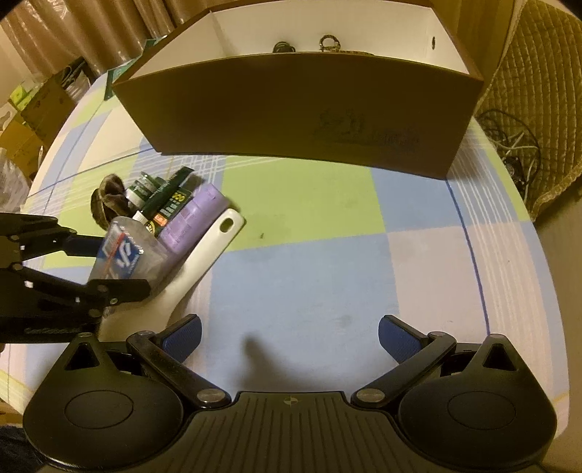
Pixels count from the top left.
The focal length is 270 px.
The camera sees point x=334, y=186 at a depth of 22.3 cm.
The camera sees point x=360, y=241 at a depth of 19.9 cm.
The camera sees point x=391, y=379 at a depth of 6.3 cm.
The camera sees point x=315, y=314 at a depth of 18.2 cm.
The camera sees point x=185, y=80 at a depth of 17.3 cm.
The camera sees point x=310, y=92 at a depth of 16.8 cm.
